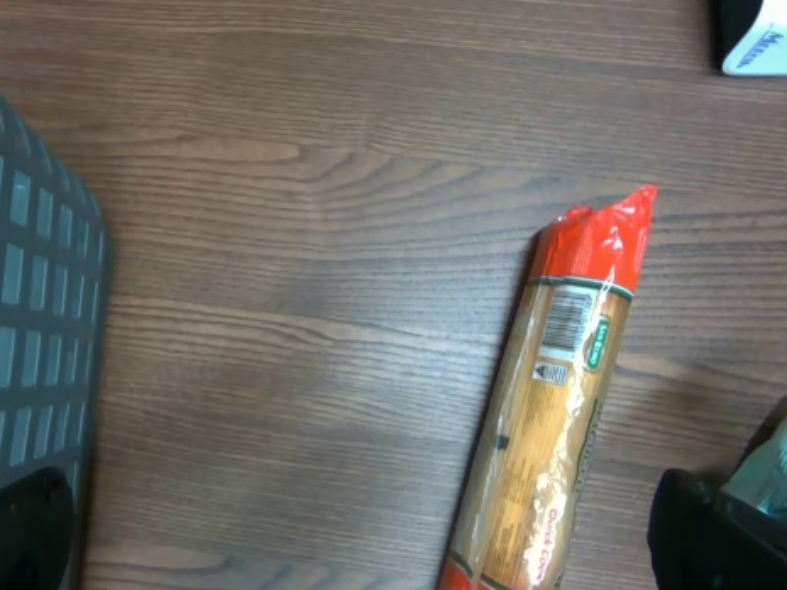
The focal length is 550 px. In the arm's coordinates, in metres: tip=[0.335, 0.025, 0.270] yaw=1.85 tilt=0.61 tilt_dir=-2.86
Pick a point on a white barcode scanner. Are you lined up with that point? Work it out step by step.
White barcode scanner: pixel (784, 36)
Spot straight below the gripper: (350, 419)
Error right in the image ≈ 0.280 m
Error up in the image ≈ 0.247 m
Image right, in the arm's axes = (cos(yaw), sin(yaw)) = (cos(1.85), sin(1.85)) = (-0.276, 0.961)
Image up, in the arm's axes = (-sin(yaw), cos(yaw)) = (-0.961, -0.276)
Move = error right * image right + error up * image up = 0.280 * (-0.276, 0.961) + 0.247 * (-0.961, -0.276) = (-0.315, 0.201) m
Goal = tip + move = (0.335, 0.025) + (-0.315, 0.201) = (0.020, 0.226) m
Length of the move = sqrt((-0.315)^2 + 0.201^2) = 0.374 m
Lined up (within 0.02 m)? 0.374 >= 0.02, so no
